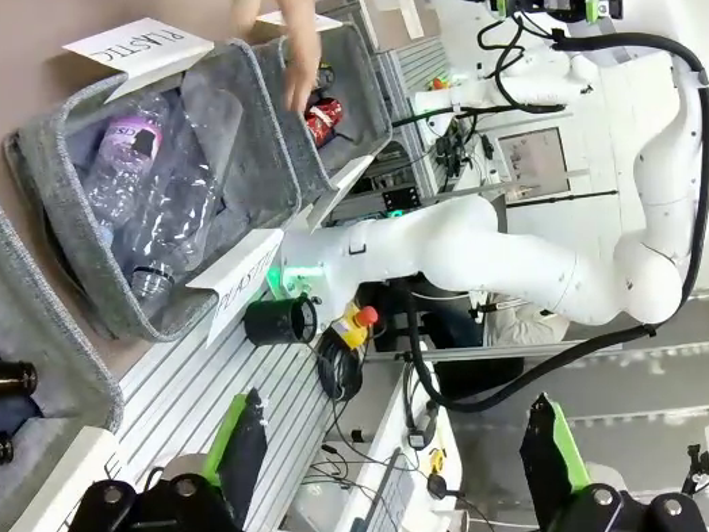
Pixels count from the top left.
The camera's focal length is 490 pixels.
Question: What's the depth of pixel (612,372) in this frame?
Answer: Roughly 3143 mm.

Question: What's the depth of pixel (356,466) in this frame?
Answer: Roughly 932 mm.

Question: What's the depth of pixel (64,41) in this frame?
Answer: Roughly 399 mm.

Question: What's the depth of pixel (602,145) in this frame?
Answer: Roughly 3302 mm.

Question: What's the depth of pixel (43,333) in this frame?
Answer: Roughly 312 mm.

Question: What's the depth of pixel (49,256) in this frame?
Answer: Roughly 382 mm.

